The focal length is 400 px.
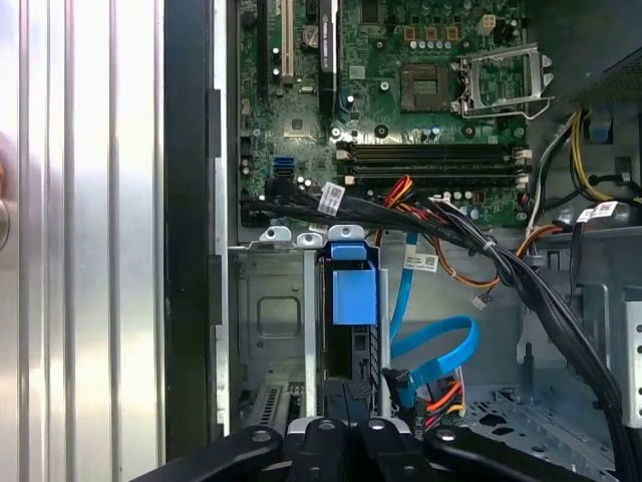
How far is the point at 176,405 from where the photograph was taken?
0.173 meters

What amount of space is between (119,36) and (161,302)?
24.1 centimetres

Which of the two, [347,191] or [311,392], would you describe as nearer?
[311,392]

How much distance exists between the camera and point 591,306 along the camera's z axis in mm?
318

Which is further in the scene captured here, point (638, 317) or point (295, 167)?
point (295, 167)

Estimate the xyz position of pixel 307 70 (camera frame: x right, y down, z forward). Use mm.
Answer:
(-9, -148, 337)

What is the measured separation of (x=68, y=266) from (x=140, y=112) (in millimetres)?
150

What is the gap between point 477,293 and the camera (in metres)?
0.348

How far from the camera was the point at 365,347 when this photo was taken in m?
0.197

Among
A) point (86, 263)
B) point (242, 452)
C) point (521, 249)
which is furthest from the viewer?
point (86, 263)

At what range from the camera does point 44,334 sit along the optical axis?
1.139ft

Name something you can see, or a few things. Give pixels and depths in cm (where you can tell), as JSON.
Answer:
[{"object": "cage", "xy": [269, 311], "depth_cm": 34.5}, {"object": "loose blue data wire", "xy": [462, 351]}]

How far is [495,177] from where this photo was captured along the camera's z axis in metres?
0.321

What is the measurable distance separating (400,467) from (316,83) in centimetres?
31.2

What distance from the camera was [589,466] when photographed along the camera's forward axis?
0.224 metres

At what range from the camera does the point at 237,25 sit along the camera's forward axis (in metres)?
0.343

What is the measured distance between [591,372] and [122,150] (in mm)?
384

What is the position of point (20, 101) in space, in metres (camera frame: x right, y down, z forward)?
(-0.264, -0.127, 0.349)
